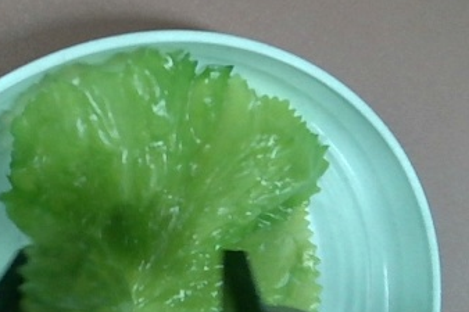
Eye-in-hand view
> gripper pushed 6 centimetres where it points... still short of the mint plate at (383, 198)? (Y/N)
N
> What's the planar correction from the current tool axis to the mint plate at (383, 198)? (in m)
right by 0.086 metres, then up by 0.024 metres
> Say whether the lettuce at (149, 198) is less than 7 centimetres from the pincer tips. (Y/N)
Y
